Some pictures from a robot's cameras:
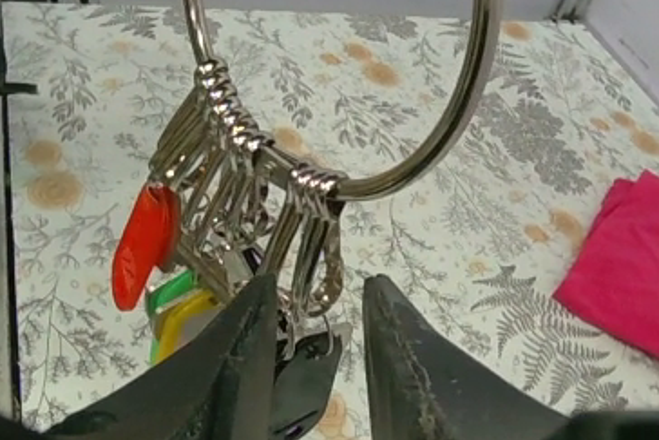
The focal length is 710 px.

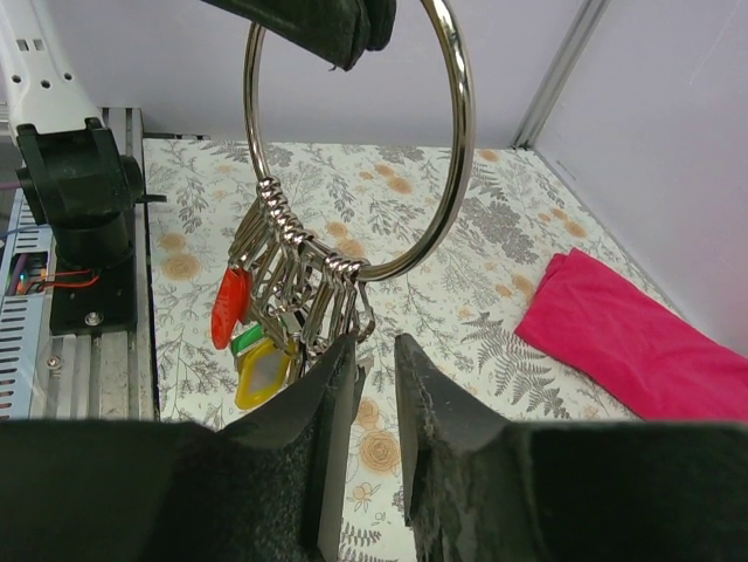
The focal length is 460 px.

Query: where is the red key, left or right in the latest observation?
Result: left
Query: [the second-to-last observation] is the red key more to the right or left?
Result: left
